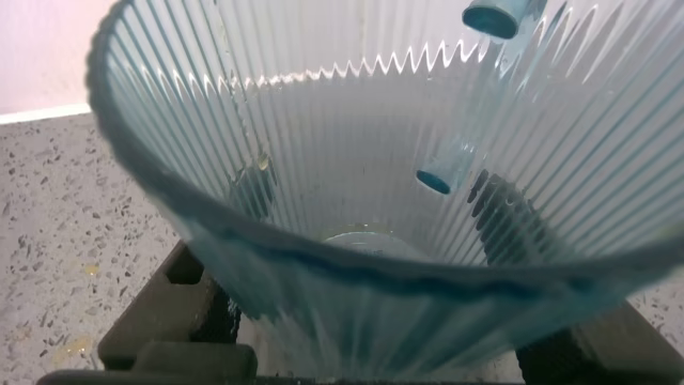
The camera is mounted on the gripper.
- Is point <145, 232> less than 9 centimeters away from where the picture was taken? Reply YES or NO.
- NO
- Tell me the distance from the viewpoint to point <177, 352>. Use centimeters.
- 6.1 centimeters
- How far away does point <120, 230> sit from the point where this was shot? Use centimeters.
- 15.6 centimeters
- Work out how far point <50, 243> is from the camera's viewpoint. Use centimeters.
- 15.0 centimeters
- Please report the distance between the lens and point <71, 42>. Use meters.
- 0.178 meters
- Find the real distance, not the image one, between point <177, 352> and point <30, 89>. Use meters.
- 0.209 meters
